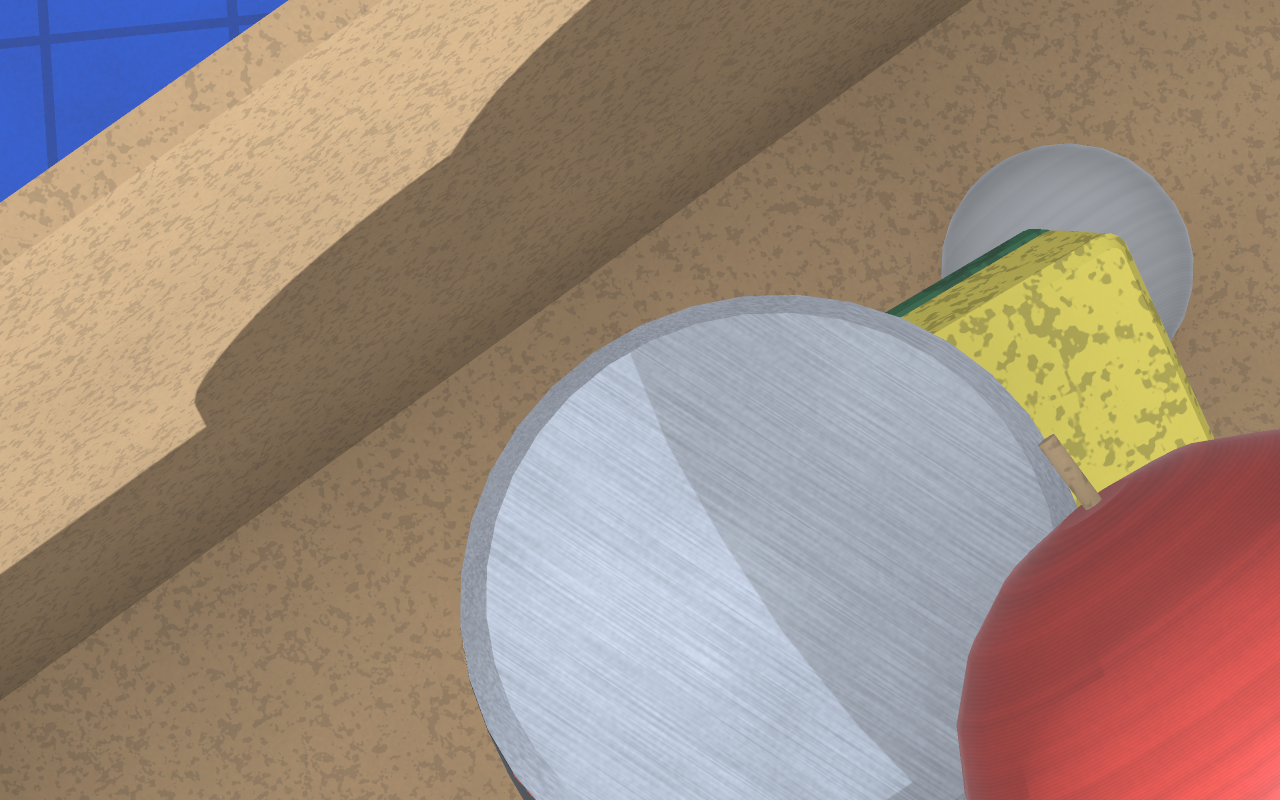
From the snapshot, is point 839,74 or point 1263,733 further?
point 839,74

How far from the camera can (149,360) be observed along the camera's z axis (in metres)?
0.695

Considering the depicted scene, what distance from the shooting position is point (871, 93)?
81.0cm

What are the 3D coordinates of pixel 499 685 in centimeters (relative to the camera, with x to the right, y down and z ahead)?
(-1.9, 3.8, 65.8)

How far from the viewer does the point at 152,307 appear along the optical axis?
678mm

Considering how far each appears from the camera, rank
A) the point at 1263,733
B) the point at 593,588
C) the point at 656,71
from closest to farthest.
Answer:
1. the point at 1263,733
2. the point at 593,588
3. the point at 656,71

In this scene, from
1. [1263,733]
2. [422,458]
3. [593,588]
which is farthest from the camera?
[422,458]

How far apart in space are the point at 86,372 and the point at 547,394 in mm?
65

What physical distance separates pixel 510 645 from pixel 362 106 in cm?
7.6

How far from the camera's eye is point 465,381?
2.616ft

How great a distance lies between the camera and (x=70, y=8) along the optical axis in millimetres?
821

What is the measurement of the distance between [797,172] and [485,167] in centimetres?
9.8

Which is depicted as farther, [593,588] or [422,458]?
[422,458]

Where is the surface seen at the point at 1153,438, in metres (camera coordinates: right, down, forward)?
(0.076, 0.006, 0.726)

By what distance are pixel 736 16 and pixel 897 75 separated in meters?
0.076

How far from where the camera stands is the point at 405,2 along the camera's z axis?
64.4 centimetres

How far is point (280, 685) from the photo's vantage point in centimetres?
78.4

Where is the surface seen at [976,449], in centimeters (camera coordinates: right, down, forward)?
(4.5, 0.7, 66.2)

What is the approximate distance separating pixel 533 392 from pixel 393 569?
37 mm

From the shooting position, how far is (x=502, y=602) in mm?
661

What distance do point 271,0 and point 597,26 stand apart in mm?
131

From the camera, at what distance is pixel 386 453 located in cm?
79.4
